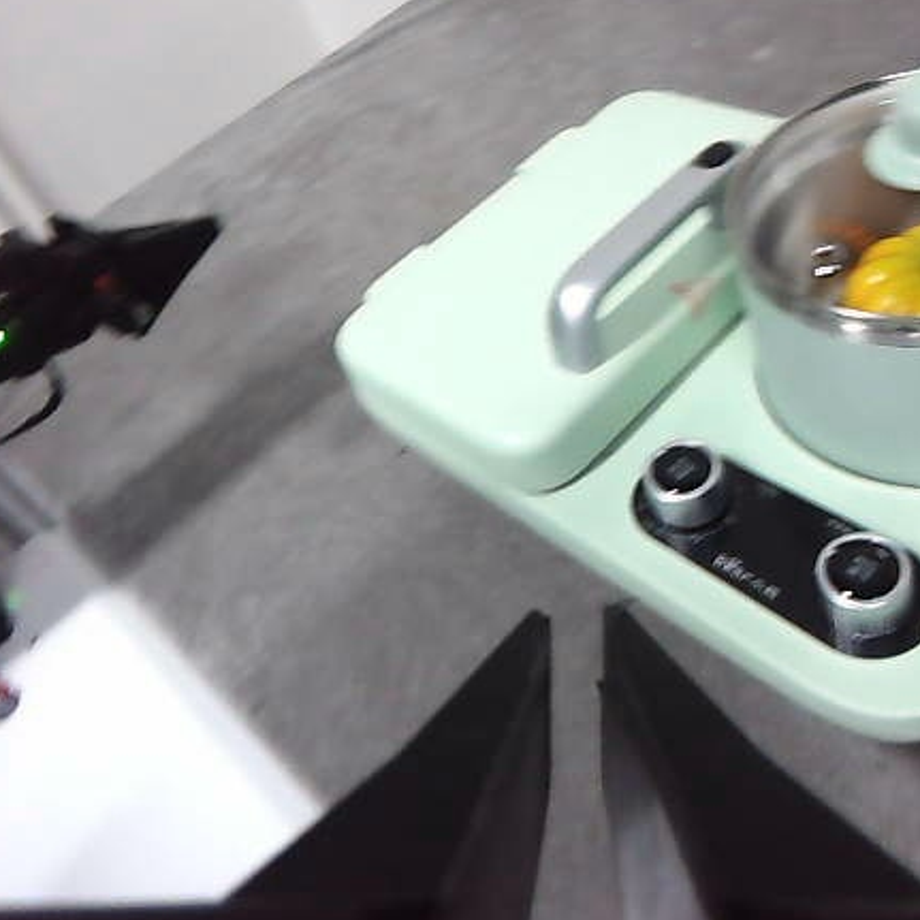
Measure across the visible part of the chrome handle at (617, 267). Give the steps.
Actual size ≈ 11.7 cm
Edge pixels: (556, 355), (696, 156)
Size in the image = √((696 − 556)² + (355 − 156)²) = 243 px
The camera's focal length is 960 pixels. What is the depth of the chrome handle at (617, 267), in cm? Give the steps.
Depth = focal length × actual size / size in the image = 960 × 11.7 / 243 = 46.2 cm
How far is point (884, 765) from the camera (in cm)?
37.3
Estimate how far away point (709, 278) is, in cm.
45.7
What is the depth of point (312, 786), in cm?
43.0
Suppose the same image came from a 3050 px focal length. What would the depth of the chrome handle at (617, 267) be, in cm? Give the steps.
Depth = focal length × actual size / size in the image = 3050 × 11.7 / 243 = 146.9 cm
